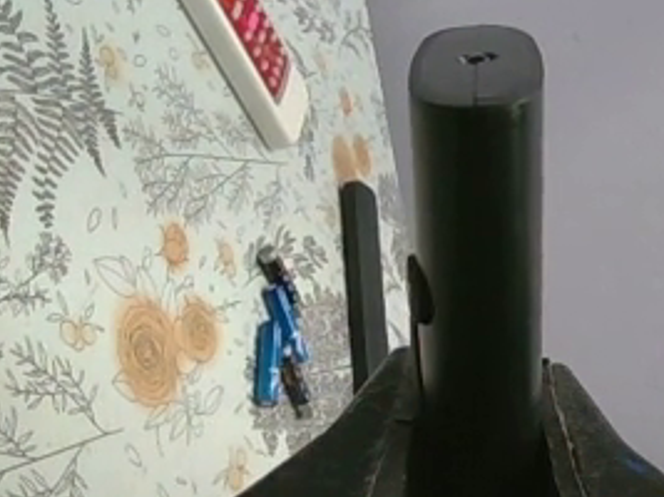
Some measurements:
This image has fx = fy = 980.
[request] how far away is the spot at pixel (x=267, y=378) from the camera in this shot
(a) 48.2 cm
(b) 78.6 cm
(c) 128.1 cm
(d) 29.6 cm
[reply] a
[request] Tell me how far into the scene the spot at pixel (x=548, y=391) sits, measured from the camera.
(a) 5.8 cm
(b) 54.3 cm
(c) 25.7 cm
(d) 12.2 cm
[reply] d
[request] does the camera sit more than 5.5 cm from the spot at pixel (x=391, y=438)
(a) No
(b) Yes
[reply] b
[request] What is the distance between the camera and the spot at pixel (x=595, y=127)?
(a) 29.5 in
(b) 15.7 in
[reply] a
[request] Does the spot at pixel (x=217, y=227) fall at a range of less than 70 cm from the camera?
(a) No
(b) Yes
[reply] b
